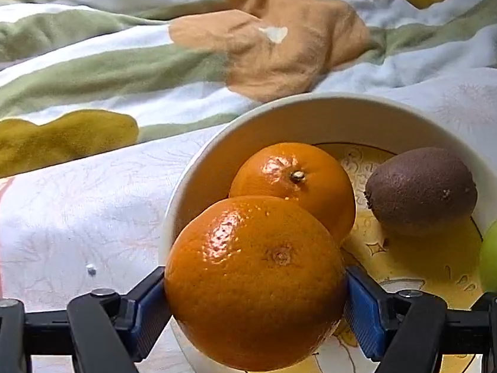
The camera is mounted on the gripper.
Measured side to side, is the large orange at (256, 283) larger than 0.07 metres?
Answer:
no
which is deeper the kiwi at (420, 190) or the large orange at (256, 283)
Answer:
the kiwi
